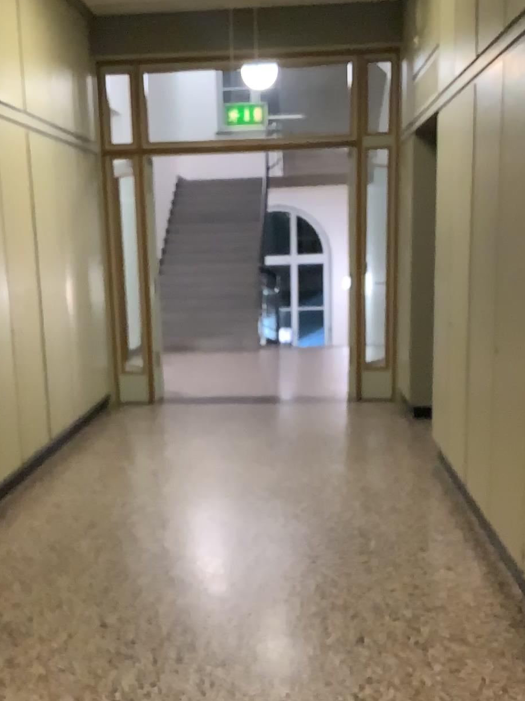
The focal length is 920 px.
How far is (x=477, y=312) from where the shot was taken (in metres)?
4.41

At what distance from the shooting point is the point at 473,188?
458 centimetres

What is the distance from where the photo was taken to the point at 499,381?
155 inches

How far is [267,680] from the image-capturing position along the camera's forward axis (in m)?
3.02

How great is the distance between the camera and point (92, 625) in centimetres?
349

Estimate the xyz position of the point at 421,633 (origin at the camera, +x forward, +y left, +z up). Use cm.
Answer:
(337, -59, -105)

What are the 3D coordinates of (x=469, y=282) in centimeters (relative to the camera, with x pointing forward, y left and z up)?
(464, -102, 33)

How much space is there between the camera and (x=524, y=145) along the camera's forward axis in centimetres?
353

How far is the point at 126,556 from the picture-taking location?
4.26m

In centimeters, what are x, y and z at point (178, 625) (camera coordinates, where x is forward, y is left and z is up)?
(348, 32, -106)

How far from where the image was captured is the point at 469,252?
466 centimetres

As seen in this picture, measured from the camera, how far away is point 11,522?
4.76 meters
